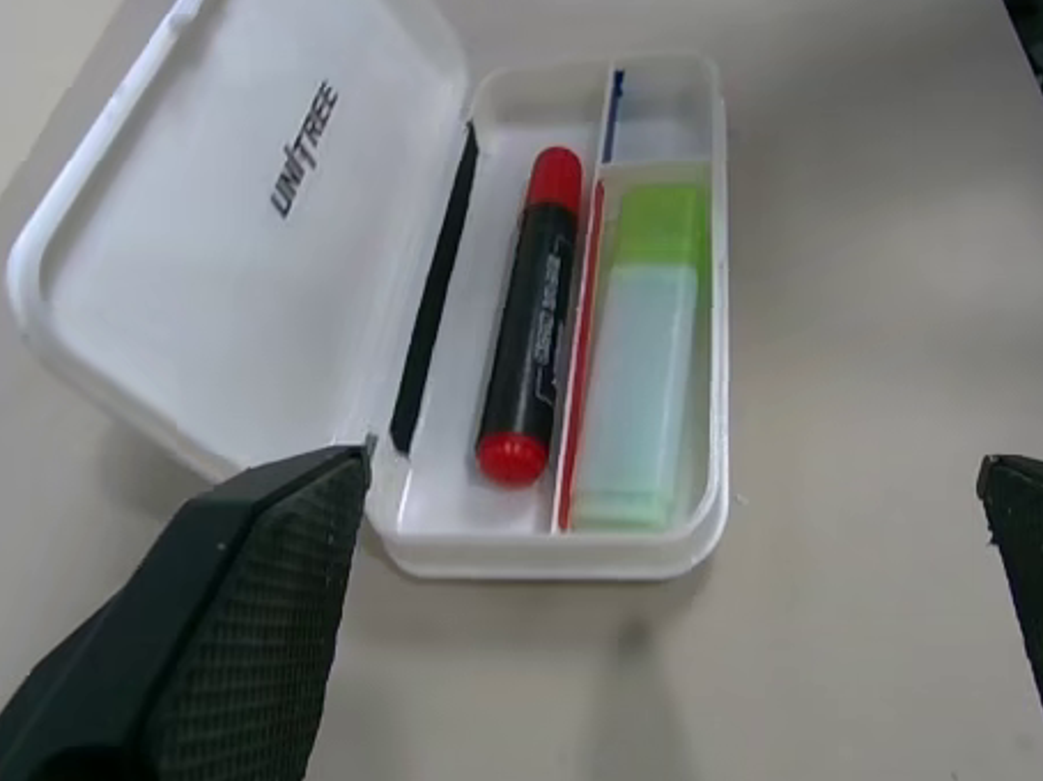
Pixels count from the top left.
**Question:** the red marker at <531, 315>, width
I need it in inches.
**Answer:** 0.6

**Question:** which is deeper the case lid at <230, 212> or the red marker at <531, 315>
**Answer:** red marker

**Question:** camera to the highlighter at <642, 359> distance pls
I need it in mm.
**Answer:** 220

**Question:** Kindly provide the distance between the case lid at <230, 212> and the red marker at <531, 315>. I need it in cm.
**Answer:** 7.7

